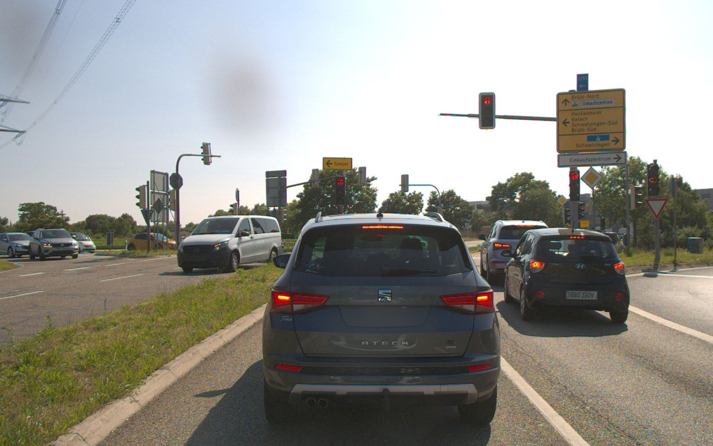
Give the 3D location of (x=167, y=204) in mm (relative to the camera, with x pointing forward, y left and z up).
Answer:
(36024, 10544, 985)

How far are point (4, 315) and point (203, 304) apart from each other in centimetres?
328

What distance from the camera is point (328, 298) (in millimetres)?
4442

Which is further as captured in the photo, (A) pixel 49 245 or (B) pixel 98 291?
(A) pixel 49 245

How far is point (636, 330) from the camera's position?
9655mm

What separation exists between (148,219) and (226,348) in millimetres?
26532

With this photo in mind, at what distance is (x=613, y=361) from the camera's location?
7332mm

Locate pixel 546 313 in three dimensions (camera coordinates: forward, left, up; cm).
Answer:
(1059, -313, -142)

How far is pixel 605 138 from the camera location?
24.4 m

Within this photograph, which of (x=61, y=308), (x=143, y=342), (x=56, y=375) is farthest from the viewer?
(x=61, y=308)

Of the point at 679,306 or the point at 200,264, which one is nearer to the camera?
the point at 679,306

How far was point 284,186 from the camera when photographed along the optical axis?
52.5 meters

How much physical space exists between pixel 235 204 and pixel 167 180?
10.1 m

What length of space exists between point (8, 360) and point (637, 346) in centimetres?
730

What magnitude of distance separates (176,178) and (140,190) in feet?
14.1

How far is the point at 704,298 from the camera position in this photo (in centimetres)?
1391

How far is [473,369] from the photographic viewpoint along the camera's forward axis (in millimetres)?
4263

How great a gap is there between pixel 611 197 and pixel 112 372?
6592cm

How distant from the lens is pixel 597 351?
312 inches

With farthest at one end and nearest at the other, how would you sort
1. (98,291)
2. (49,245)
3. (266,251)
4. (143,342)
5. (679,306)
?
(49,245), (266,251), (98,291), (679,306), (143,342)

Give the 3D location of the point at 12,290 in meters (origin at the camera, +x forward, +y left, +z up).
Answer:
(15.34, 8.16, -1.52)

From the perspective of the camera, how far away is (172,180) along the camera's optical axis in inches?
1457

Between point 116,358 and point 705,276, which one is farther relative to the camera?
point 705,276
